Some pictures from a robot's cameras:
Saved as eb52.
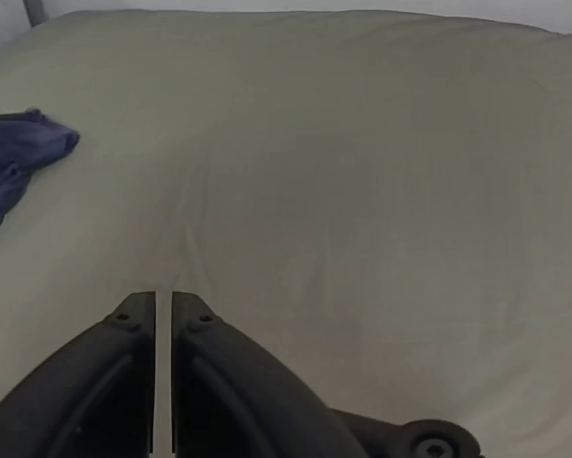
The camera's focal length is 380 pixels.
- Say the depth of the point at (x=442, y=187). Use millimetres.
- Roughly 391mm.
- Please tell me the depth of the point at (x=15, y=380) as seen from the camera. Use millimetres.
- Roughly 235mm.
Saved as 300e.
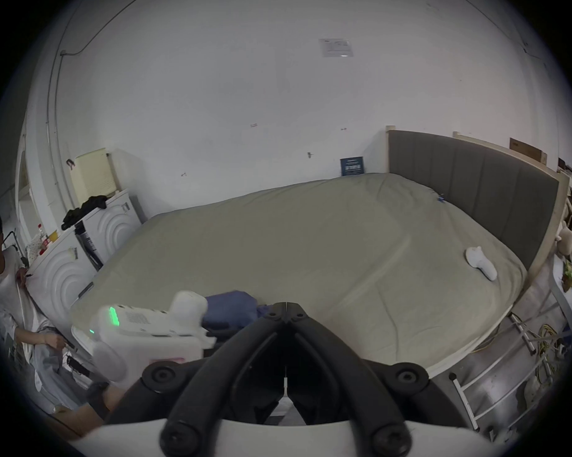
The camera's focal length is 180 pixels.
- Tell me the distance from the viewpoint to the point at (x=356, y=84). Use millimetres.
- Roughly 892mm.
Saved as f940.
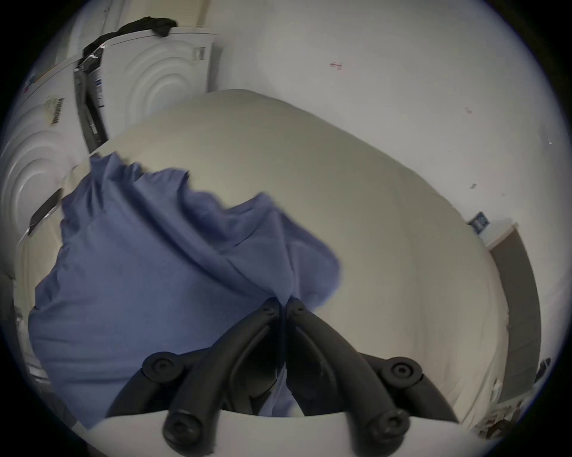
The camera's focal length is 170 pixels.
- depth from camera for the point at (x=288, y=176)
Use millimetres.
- Roughly 307mm.
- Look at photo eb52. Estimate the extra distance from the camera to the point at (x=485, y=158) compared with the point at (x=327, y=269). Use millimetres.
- Roughly 95mm.
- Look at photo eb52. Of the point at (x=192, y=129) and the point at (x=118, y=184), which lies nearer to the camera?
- The point at (x=118, y=184).
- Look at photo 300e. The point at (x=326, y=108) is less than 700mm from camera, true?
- No.
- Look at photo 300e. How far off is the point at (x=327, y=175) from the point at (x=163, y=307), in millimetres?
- Roughly 1246mm.
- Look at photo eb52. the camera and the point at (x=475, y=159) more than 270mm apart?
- Yes.
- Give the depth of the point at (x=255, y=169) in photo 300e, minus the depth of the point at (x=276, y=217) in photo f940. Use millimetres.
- 1003mm.
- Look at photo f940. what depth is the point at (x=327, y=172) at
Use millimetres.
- Roughly 354mm.
